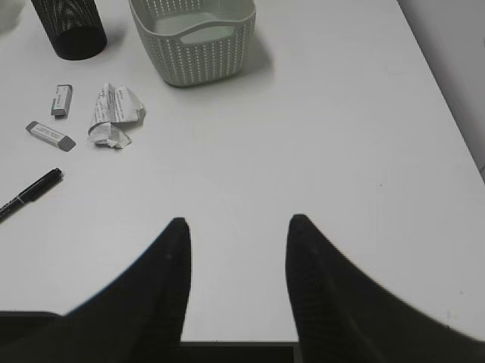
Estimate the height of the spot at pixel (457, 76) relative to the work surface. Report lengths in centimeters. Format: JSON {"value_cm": 1.9}
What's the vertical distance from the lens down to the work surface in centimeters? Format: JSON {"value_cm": 33.7}
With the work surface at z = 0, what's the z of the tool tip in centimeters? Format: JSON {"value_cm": 22.5}
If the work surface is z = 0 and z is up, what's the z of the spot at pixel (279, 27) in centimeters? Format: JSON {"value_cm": 0.0}
